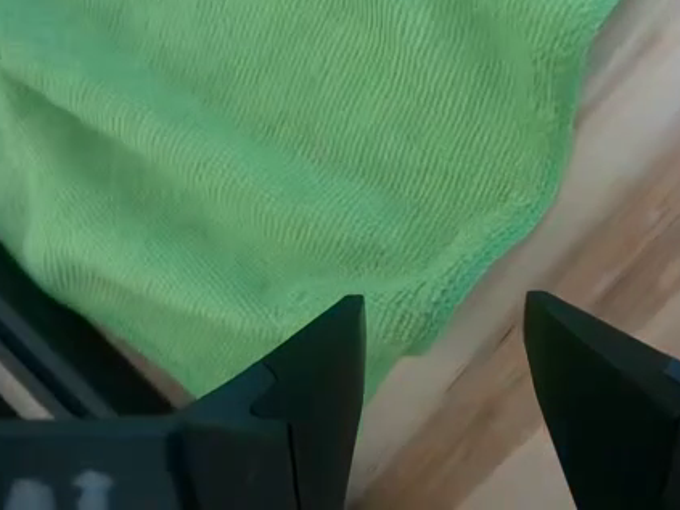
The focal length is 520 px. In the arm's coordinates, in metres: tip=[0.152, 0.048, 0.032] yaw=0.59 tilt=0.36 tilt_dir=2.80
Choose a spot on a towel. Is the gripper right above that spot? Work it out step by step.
Towel: at (237, 116)
Where the gripper would land: (454, 295)
Error right in the image ≈ -0.069 m
Error up in the image ≈ 0.050 m
Image right, in the arm's axes = (cos(yaw), sin(yaw)) = (cos(0.59), sin(0.59)) = (0.831, 0.556)
Image up, in the arm's axes = (-sin(yaw), cos(yaw)) = (-0.556, 0.831)
Move = error right × image right + error up × image up = -0.069 × (0.831, 0.556) + 0.050 × (-0.556, 0.831) = (-0.085, 0.003) m
Goal = tip + move = (0.152, 0.048) + (-0.085, 0.003) = (0.067, 0.051) m
Distance to move = √((-0.085)² + 0.003²) = 0.085 m
Lined up (within 0.02 m)? 0.085 ≥ 0.02, so no
